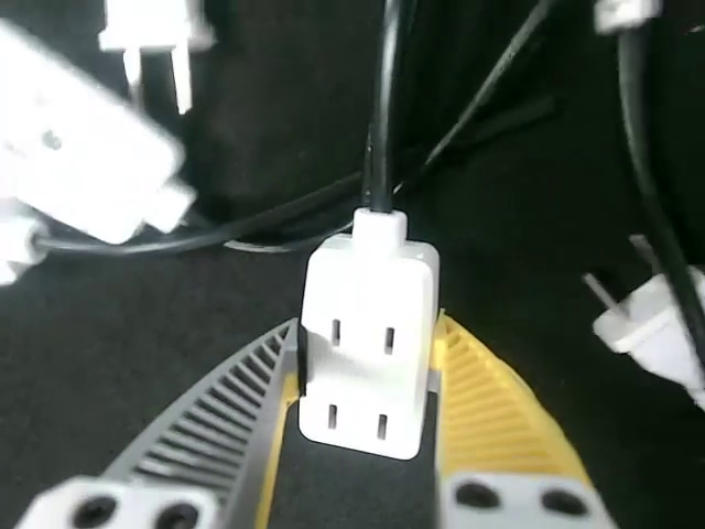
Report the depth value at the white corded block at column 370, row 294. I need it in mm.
Approx. 117mm.
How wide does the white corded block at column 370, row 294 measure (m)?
Approx. 0.031m.
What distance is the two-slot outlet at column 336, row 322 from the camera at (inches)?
Approx. 4.8in.
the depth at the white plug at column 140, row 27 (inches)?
Approx. 4.6in.
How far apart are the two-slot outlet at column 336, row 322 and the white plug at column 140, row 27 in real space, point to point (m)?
Approx. 0.083m.
